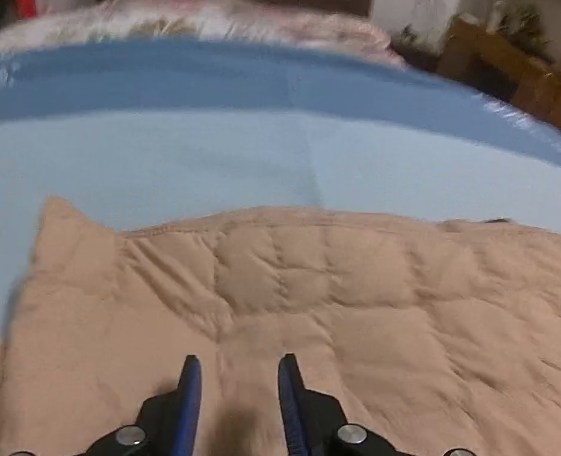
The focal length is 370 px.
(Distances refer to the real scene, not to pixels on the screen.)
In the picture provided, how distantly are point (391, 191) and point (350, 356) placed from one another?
18.8cm

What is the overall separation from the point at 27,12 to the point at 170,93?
191.0 cm

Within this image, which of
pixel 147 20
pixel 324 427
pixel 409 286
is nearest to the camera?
pixel 324 427

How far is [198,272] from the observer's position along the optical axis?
166mm

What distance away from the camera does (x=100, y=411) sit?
10.7 centimetres

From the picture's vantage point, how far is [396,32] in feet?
8.017

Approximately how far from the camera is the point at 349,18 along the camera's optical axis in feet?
7.160

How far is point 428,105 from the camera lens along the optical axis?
465 millimetres

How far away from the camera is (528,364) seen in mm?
154

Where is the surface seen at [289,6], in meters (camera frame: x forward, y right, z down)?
(2.221, 0.105, -1.525)

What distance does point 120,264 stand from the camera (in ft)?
0.534

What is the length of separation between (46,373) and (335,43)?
1.984 m

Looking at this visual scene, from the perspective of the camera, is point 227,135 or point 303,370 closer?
point 303,370

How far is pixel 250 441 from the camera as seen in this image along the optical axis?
4.62 inches

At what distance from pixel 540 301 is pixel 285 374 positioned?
18.3cm

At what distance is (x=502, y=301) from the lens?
0.184m

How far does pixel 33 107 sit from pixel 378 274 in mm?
401

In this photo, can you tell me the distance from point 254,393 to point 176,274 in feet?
0.214

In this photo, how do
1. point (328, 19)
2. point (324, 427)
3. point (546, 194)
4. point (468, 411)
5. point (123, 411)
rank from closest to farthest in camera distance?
point (324, 427), point (123, 411), point (468, 411), point (546, 194), point (328, 19)

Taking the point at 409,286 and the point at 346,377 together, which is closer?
the point at 346,377

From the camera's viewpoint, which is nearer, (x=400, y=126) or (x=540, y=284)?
(x=540, y=284)

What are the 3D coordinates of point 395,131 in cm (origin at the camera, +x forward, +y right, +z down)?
(38.6, 12.7, -10.8)

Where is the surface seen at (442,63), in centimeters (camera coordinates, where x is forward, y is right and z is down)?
(258.4, 132.7, -134.6)
